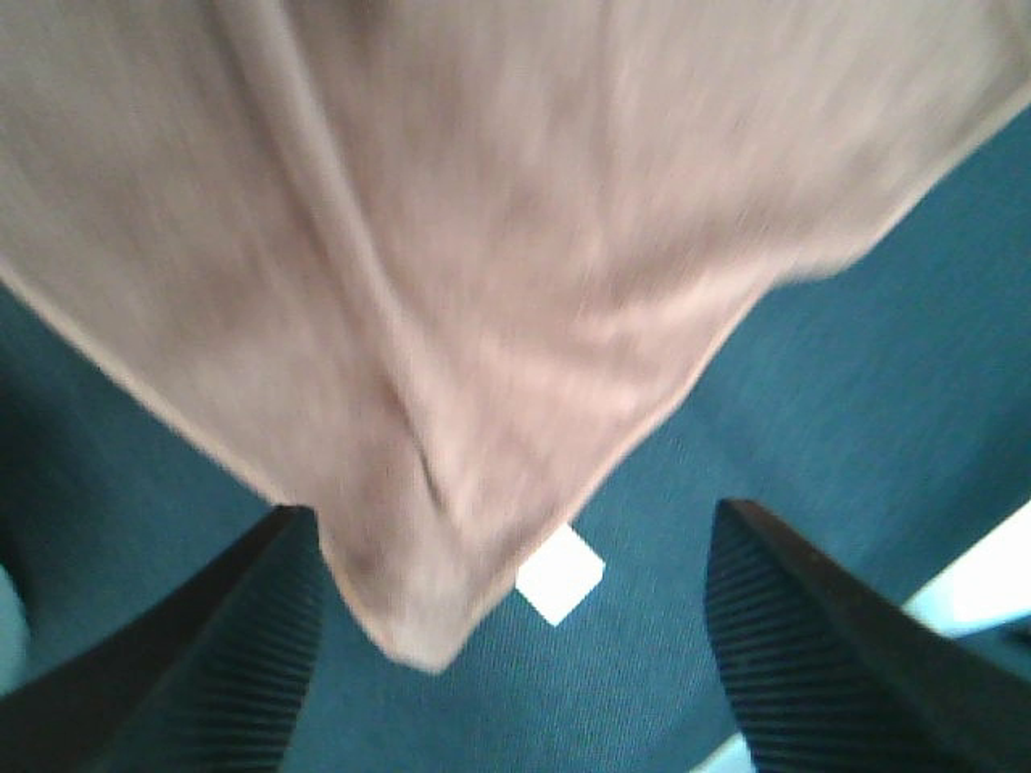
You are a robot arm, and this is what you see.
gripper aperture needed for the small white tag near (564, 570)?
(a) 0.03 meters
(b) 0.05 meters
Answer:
a
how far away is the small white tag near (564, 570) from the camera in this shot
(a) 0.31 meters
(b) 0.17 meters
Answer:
a
